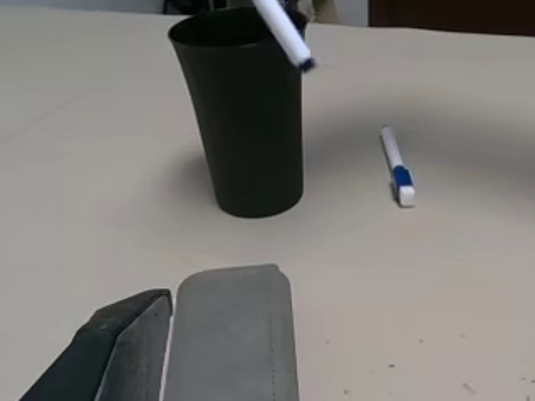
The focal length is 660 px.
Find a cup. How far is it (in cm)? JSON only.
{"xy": [245, 86], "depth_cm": 36.5}
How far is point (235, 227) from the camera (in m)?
0.42
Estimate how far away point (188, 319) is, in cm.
30.9
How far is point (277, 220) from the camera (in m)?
0.42
